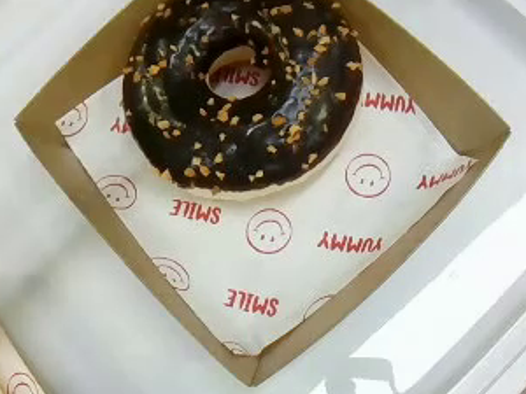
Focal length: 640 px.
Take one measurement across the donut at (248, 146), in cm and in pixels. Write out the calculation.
Physical size ≈ 9.3 cm
Edge pixels: (123, 81), (362, 81)
Apparent size = 362 - 123 = 239 px
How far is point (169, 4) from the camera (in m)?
0.244
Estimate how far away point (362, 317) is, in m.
0.231
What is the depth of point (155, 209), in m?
0.256
